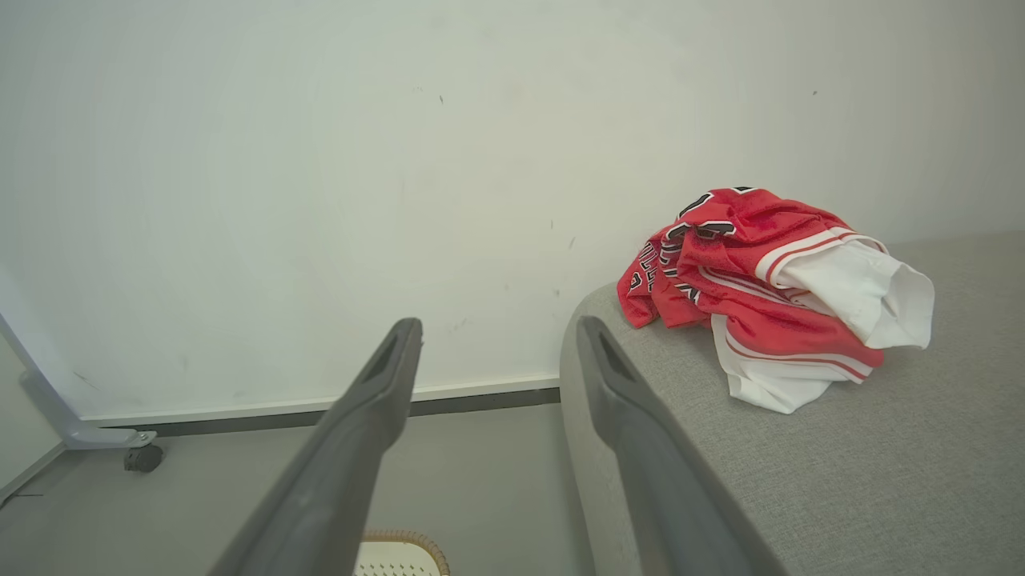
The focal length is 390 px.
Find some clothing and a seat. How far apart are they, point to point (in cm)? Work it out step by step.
Clothing: pixel (761, 273), depth ≈ 30.8 cm
Seat: pixel (842, 465), depth ≈ 24.5 cm
Gap across the image ≈ 13.3 cm
Depth gap = 30.8 - 24.5 = 6.3 cm
Straight-line distance = sqrt(gap across the image^2 + depth gap^2) = sqrt(13.3^2 + 6.3^2) = 14.7 cm
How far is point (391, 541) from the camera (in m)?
0.460
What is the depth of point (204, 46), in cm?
53.2
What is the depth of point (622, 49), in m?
0.549
